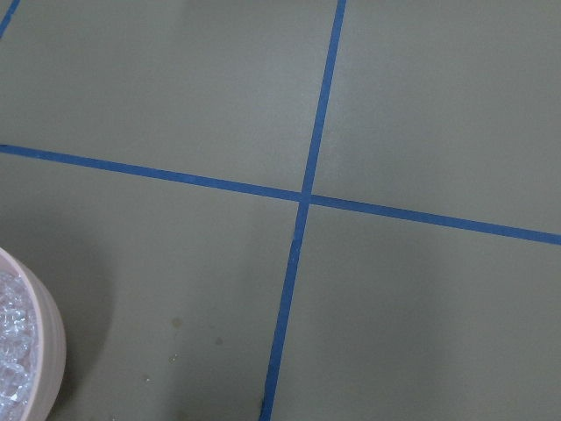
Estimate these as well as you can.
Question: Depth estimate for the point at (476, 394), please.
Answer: The depth is 34.9 centimetres.

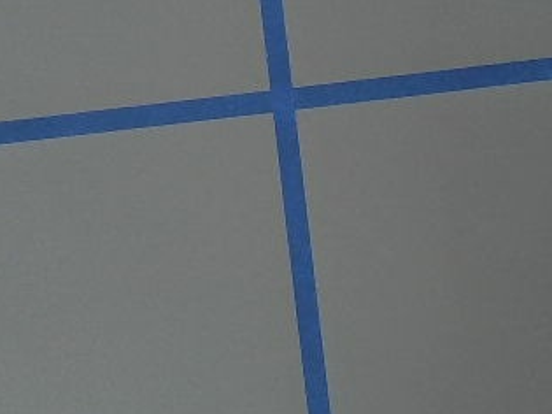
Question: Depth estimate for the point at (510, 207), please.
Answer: The depth is 36.2 centimetres.

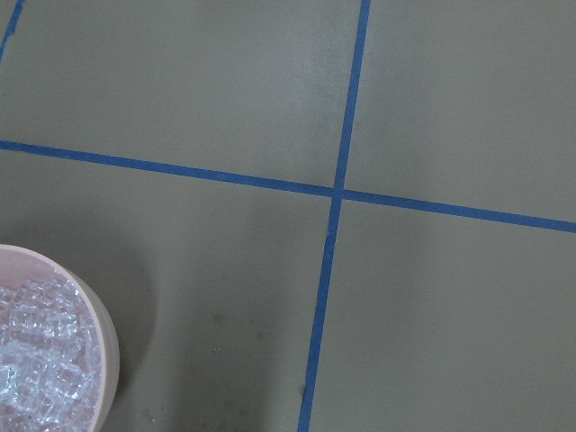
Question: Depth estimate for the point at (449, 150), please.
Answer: The depth is 43.1 centimetres.

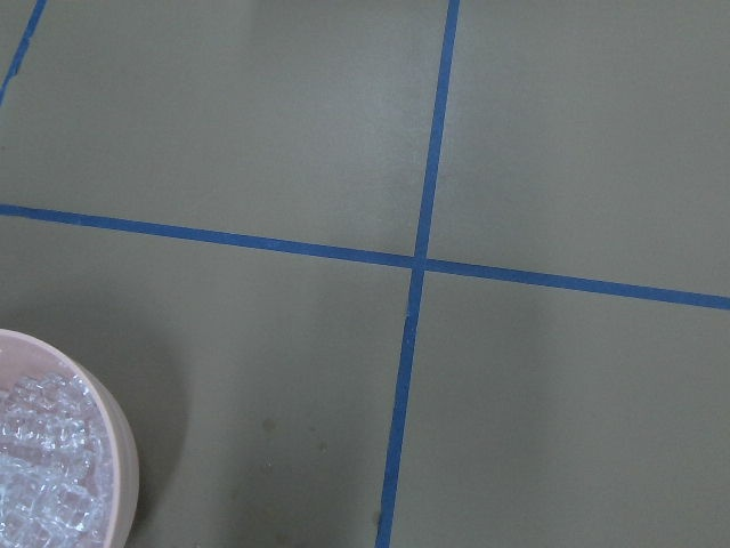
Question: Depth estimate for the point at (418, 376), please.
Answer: The depth is 40.3 centimetres.

